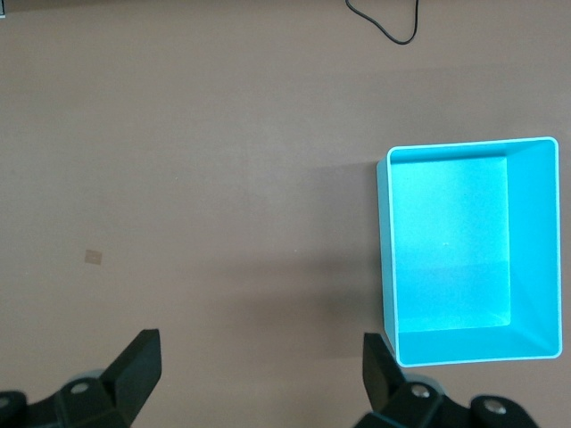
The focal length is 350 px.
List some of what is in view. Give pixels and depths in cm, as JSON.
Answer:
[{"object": "empty bin", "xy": [391, 250], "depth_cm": 50.1}]

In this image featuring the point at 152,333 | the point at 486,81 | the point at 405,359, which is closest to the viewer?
the point at 152,333

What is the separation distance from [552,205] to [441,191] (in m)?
0.155

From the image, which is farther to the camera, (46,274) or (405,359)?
(46,274)

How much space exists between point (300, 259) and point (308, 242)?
3.1 centimetres

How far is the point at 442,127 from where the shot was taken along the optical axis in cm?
58.1

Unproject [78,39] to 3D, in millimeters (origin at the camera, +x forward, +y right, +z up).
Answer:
(583, -356, 300)

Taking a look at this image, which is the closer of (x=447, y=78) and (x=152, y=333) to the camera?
(x=152, y=333)

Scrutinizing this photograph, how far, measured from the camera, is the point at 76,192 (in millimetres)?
597

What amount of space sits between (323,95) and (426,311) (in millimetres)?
410

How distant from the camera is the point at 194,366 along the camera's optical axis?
23.96 inches

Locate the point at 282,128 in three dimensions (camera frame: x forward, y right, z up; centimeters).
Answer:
(58.5, -0.9, 14.7)

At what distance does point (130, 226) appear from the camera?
0.598m

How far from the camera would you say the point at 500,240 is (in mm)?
586

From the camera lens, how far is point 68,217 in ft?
1.965

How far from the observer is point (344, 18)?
0.574 meters

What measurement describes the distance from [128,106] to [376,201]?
1.484ft

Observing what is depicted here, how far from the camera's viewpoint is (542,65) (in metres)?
0.572
